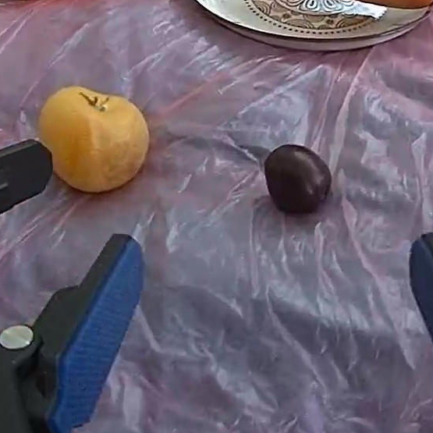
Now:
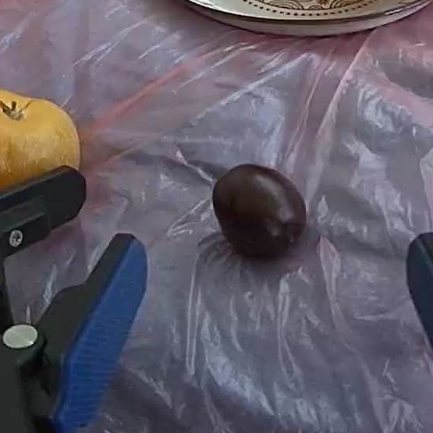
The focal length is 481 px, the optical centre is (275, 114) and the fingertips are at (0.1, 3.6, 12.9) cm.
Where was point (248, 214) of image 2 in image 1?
[292, 176]
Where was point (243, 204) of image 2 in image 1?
[288, 169]
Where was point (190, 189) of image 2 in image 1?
[240, 165]
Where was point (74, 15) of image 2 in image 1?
[125, 28]
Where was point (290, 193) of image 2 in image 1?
[320, 164]
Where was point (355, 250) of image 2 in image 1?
[367, 206]
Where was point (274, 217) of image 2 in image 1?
[310, 180]
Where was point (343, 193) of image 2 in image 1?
[356, 167]
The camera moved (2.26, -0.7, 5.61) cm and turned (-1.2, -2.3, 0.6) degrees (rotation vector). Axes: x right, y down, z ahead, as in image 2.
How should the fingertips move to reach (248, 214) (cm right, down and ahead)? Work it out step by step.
Same point in image 1: (292, 176)
Lens distortion: small
Without the rotation = (292, 176) rotated by (1.2, 2.3, -0.6) degrees = (312, 166)
Disparity in x = 312 − 248 = 64 px
Pixels from centre = 312 − 275 = 37 px
Depth = (focal length × move right − pixels from centre × move ahead) / disparity = (481 × 2.26 − 37 × 5.61) / 64 = (1087.06 − 207.57) / 64 = 879.49 / 64 = 13.7 cm
Right of the camera = (x − centre x) × depth / focal length = (248 − 275) × 13.7 / 481 = -0.8 cm
Down from the camera = (y − centre y) × depth / focal length = (214 − 114) × 13.7 / 481 = 2.8 cm
Offset = (right, down, depth) − fingertips = (-0.8, 2.8, 13.7) − (0.1, 3.6, 12.9) = (-0.9, -0.8, 0.8) cm
Between the fingers? maybe
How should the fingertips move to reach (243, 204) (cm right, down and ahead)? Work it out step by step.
Same point in image 1: (288, 169)
Lens distortion: small
Without the rotation = (288, 169) rotated by (1.2, 2.3, -0.6) degrees = (308, 159)
Disparity in x = 308 − 243 = 65 px
Pixels from centre = 308 − 275 = 33 px
Depth = (focal length × move right − pixels from centre × move ahead) / disparity = (481 × 2.26 − 33 × 5.61) / 65 = (1087.06 − 185.13) / 65 = 901.93 / 65 = 13.9 cm
Right of the camera = (x − centre x) × depth / focal length = (243 − 275) × 13.9 / 481 = -0.9 cm
Down from the camera = (y − centre y) × depth / focal length = (204 − 114) × 13.9 / 481 = 2.6 cm
Offset = (right, down, depth) − fingertips = (-0.9, 2.6, 13.9) − (0.1, 3.6, 12.9) = (-1.0, -1.0, 1.0) cm
Between the fingers? maybe
